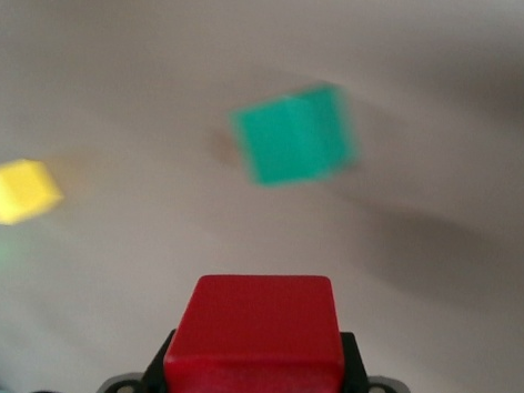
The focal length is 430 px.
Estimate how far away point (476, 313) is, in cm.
27.5
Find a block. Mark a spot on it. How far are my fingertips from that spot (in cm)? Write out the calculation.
Where the fingertips would meet: pixel (265, 353), depth: about 16.4 cm
Block: pixel (254, 366), depth: about 11.9 cm
Forward = object depth - fingertip depth = 11.9 - 16.4 = -4.5 cm
Right of the fingertips: about 0.0 cm
Down from the fingertips: about -1.3 cm
Total distance = sqrt(forward^2 + right^2 + down^2) = sqrt((-4.5)^2 + 0.0^2 + (-1.3)^2) = 4.7 cm
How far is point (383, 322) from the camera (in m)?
0.314
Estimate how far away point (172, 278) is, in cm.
42.2
